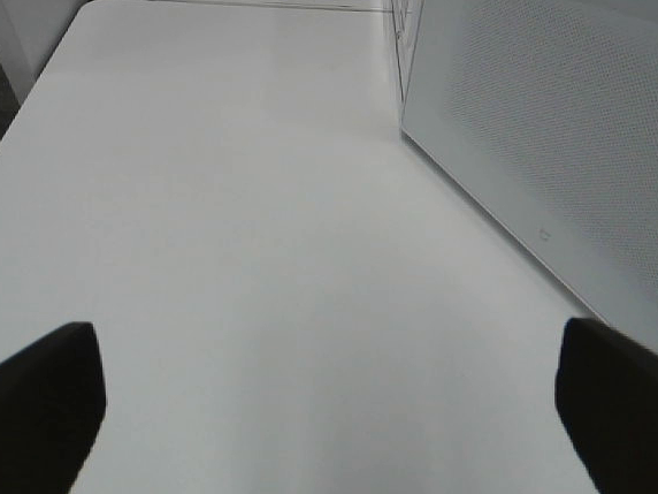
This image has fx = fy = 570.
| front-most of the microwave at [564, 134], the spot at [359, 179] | The microwave at [564, 134]. |
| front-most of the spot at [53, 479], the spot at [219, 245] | The spot at [53, 479]. |
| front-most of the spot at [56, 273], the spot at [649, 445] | The spot at [649, 445]. |
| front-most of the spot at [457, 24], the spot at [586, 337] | The spot at [586, 337]. |
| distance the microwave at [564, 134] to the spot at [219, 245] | 10.3 inches. |
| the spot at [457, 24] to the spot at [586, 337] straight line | 14.3 inches. |
